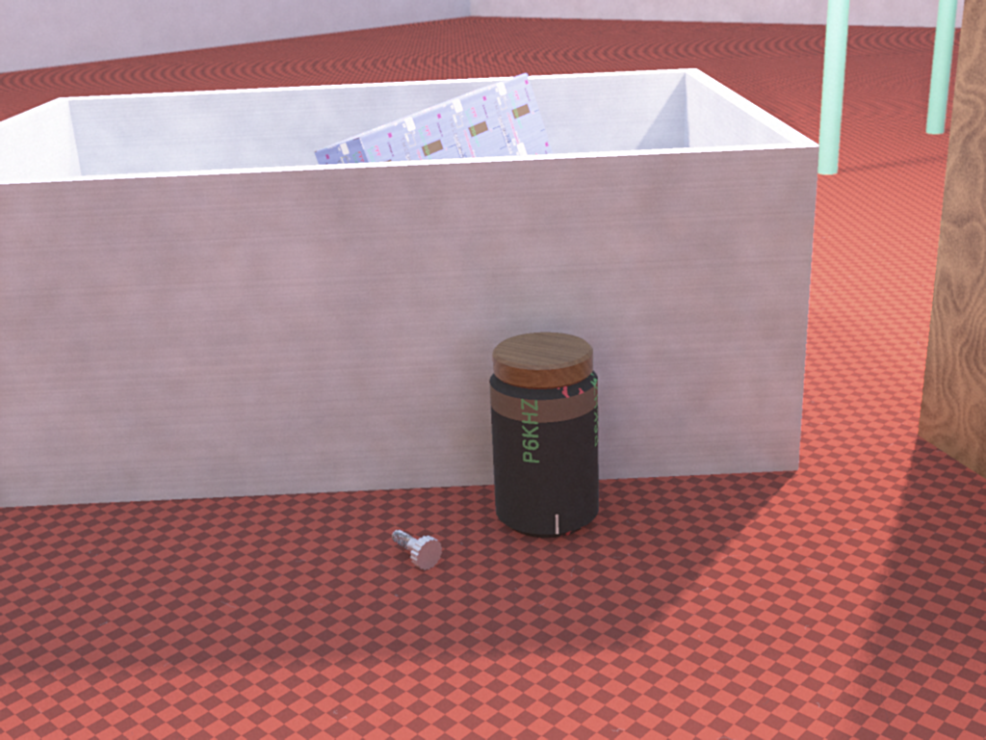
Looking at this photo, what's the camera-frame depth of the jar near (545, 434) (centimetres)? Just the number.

65.7

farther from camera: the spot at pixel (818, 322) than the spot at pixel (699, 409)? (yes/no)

yes

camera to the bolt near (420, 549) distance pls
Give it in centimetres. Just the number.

65.2

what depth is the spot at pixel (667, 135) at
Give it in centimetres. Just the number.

106.1

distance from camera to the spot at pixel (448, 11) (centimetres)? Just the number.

476.8

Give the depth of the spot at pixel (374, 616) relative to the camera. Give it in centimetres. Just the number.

61.8

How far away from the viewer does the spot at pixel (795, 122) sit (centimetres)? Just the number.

202.5

